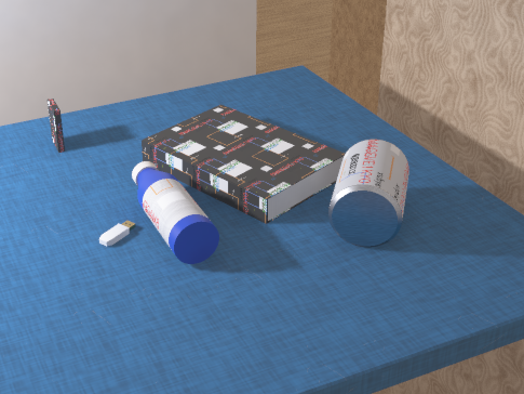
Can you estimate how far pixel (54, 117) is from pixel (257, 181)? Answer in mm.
281
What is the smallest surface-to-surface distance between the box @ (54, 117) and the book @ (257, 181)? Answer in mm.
107
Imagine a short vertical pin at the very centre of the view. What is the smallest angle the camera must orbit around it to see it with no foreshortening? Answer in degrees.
31
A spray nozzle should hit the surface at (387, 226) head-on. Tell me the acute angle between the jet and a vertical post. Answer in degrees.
90
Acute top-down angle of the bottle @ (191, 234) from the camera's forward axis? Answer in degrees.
27
